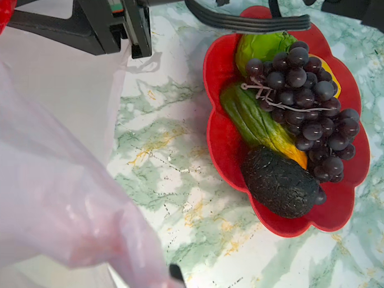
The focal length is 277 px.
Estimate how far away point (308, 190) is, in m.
0.28
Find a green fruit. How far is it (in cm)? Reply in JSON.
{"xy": [259, 46], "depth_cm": 30.6}
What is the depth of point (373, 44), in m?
0.51
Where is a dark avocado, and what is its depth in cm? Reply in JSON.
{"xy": [279, 186], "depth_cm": 27.9}
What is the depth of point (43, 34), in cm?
16.6
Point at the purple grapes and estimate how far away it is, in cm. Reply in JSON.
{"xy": [302, 105], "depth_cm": 27.0}
